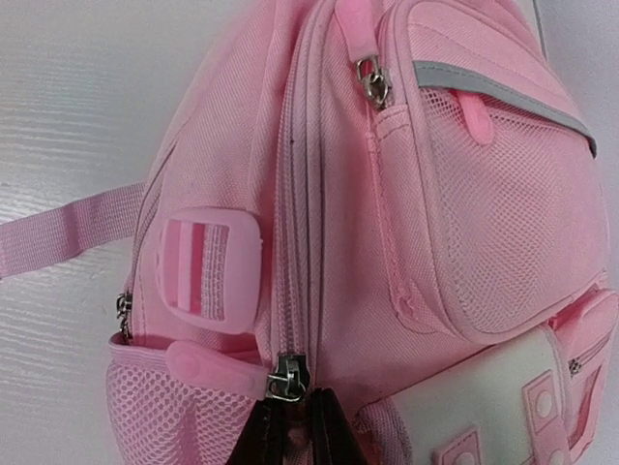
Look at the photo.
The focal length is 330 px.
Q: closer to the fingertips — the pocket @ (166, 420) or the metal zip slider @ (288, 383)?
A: The metal zip slider
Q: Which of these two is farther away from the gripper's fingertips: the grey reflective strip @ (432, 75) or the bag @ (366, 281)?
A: The grey reflective strip
